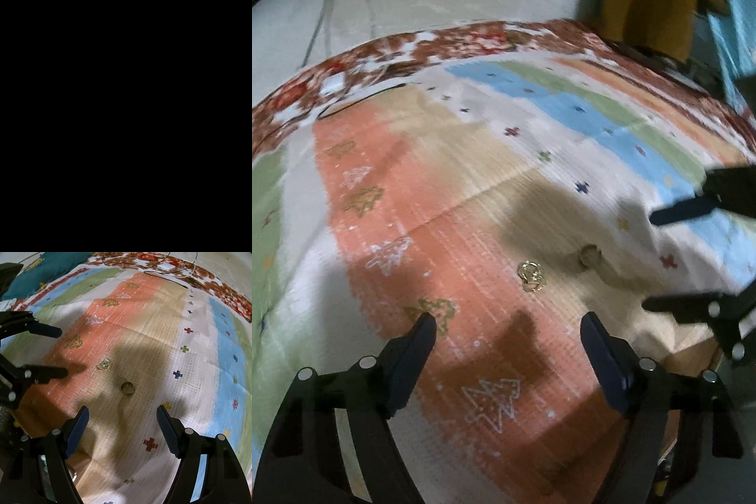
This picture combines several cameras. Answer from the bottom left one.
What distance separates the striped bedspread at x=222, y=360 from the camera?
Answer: 19 centimeters
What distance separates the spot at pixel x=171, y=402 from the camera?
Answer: 16 centimeters
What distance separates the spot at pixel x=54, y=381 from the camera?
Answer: 17 centimeters
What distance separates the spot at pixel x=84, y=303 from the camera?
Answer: 24 centimeters
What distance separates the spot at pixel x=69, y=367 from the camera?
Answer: 18 centimeters
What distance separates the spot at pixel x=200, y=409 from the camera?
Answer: 15 centimeters
